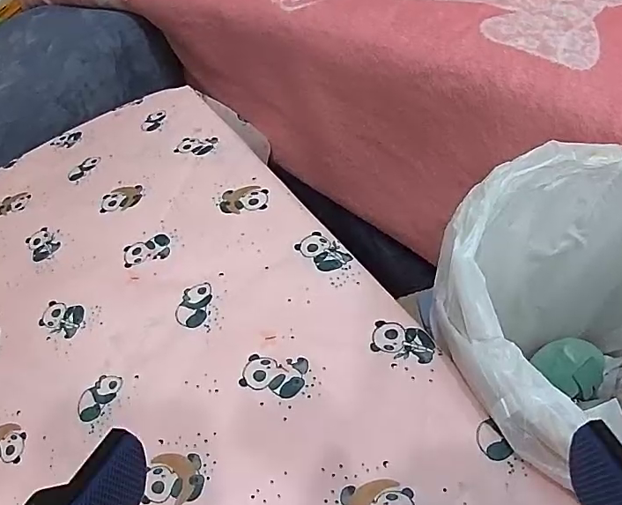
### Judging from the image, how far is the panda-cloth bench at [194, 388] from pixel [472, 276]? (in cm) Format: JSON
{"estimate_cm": 16.0}

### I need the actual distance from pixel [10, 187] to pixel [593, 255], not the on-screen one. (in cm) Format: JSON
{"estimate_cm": 51.1}

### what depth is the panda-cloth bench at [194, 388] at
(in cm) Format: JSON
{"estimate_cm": 28.2}

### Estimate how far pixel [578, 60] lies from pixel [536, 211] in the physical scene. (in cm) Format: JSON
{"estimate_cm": 14.2}

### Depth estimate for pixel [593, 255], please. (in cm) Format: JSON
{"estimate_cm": 39.3}

